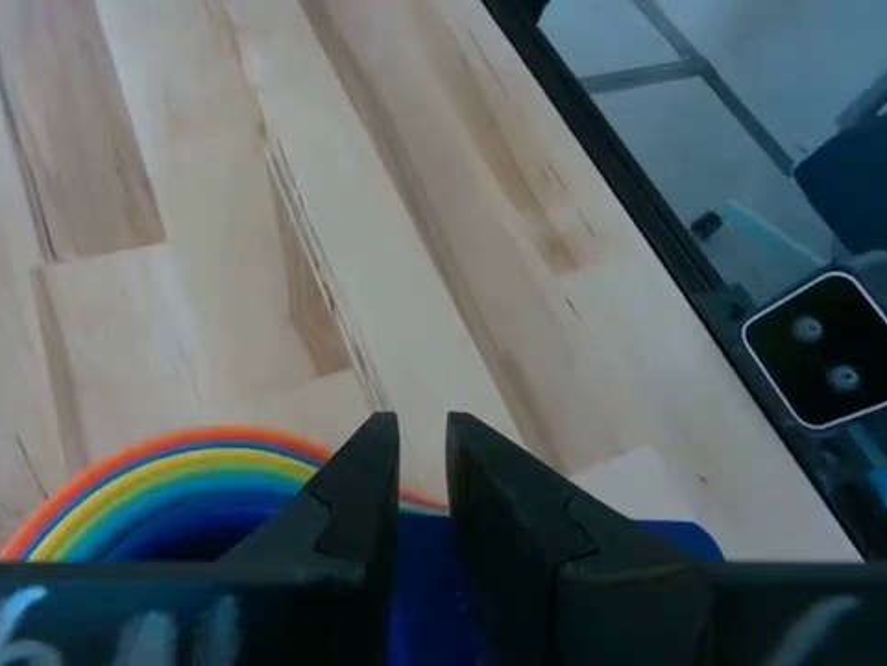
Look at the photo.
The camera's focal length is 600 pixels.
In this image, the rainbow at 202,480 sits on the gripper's left.
